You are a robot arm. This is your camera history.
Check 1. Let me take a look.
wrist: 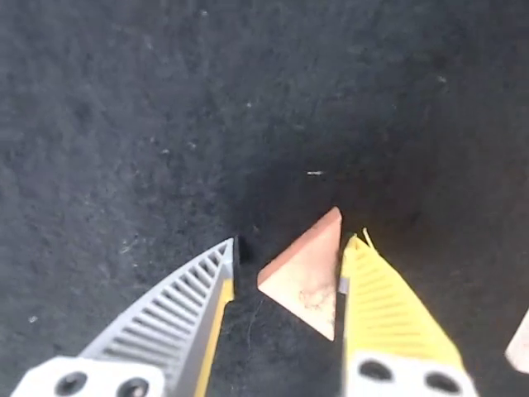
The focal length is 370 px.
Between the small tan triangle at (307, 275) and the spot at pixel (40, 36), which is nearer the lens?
The spot at pixel (40, 36)
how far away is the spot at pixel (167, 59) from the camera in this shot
About 9.5 cm
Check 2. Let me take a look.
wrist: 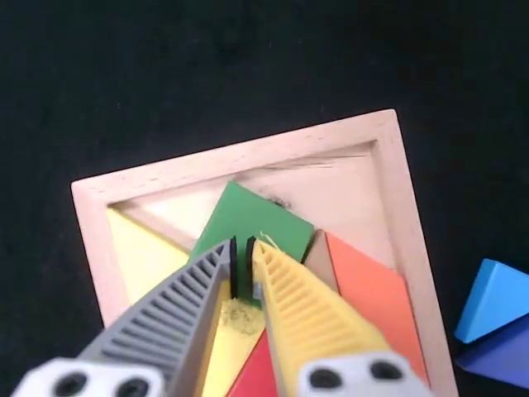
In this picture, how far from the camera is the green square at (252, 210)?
About 13.9 cm
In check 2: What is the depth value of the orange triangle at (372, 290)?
About 14.5 cm
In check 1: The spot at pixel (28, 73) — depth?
About 9.7 cm
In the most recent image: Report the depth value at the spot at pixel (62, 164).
About 13.8 cm
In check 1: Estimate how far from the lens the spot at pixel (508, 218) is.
About 11.5 cm
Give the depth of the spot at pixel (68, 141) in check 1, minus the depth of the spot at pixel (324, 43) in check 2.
-4.4 cm
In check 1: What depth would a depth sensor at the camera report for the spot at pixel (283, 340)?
About 13.7 cm
